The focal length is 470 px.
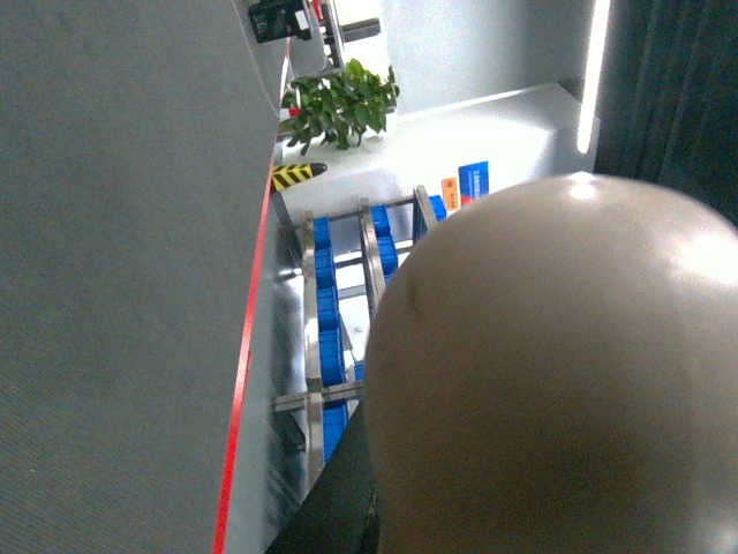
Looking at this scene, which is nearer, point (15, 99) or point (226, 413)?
point (15, 99)

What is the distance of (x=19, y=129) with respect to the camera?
30.1cm

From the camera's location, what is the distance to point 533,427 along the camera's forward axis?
6.2 cm

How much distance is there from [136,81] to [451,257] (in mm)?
537

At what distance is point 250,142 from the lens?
89.1cm

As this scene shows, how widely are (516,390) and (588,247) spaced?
2.3 cm

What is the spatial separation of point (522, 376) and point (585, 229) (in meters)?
0.024

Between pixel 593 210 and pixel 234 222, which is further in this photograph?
pixel 234 222

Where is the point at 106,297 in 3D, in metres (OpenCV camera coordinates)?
(-0.206, 0.007, 0.349)

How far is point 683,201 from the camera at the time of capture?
0.243ft

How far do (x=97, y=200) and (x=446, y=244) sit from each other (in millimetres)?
380

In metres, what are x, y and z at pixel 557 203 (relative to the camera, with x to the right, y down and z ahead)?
(0.027, -0.013, 0.072)

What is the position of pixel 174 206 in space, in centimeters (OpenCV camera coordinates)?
(-22.2, -8.9, 50.4)

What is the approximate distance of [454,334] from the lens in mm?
68

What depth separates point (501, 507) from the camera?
0.065 m

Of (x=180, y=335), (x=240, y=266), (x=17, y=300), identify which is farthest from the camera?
(x=240, y=266)

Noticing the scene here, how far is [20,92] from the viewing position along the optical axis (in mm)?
311

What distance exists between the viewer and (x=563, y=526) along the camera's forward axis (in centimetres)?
6.2

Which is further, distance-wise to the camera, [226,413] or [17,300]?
[226,413]

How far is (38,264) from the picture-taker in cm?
28.9

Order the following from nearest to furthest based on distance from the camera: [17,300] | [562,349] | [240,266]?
[562,349] < [17,300] < [240,266]

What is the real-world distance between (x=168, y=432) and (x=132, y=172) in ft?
0.783

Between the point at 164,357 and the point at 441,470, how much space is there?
15.63 inches
